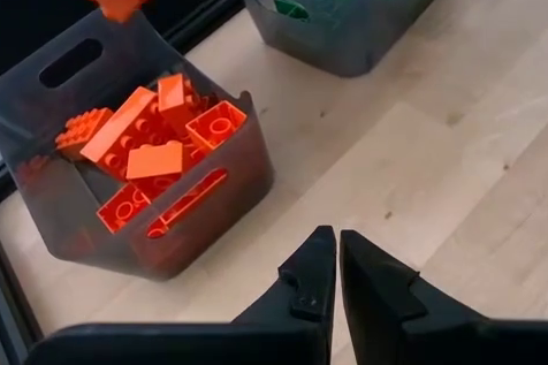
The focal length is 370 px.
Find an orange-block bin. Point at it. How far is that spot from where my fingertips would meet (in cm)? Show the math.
Where the fingertips would meet: pixel (333, 250), depth ~ 11.0 cm
Orange-block bin: pixel (136, 128), depth ~ 26.6 cm
Forward = object depth - fingertip depth = 26.6 - 11.0 = 15.6 cm
Right of the fingertips ~ -12.6 cm
Down from the fingertips ~ -6.0 cm
Straight-line distance = sqrt(forward**2 + right**2 + down**2) = sqrt(15.6**2 + (-12.6)**2 + (-6.0)**2) = 20.9 cm
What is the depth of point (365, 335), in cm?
7.4
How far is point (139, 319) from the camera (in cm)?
25.5
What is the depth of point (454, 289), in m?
0.218
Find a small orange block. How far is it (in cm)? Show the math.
Location: (220, 121)
Edges: (194, 141), (237, 109)
Size in the image = sqrt((237 - 194)**2 + (141 - 109)**2) = 54 px
Physical size ~ 3.5 cm
Distance = focal length * physical size / size in the image = 370 * 3.5 / 54 = 24.0 cm
